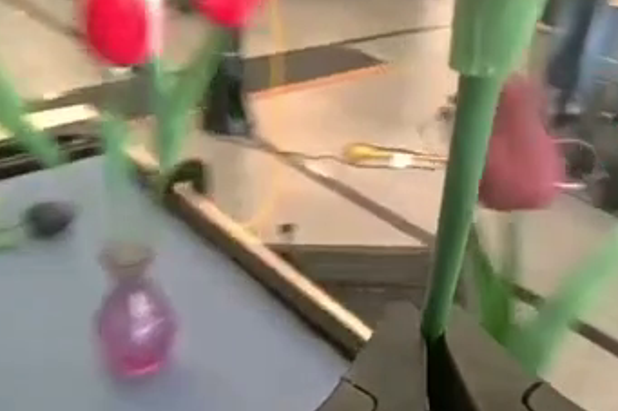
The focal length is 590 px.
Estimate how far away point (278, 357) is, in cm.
52.0
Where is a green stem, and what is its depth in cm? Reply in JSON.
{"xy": [464, 140], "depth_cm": 8.2}
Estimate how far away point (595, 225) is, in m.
2.557
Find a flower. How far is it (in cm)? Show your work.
Position in the image: (118, 22)
Endpoints: (86, 16), (147, 16)
Size in pixels = 147 - 86 = 61 px
Real size ≈ 2.8 cm
Distance from the camera = focal length * real size / size in pixels = 590 * 2.8 / 61 = 27.1 cm
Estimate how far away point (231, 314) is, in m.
0.557
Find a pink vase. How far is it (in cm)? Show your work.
Position in the image: (135, 317)
Endpoints: (98, 310), (173, 310)
Size in pixels = 173 - 98 = 75 px
Real size ≈ 5.6 cm
Distance from the camera = focal length * real size / size in pixels = 590 * 5.6 / 75 = 44.1 cm
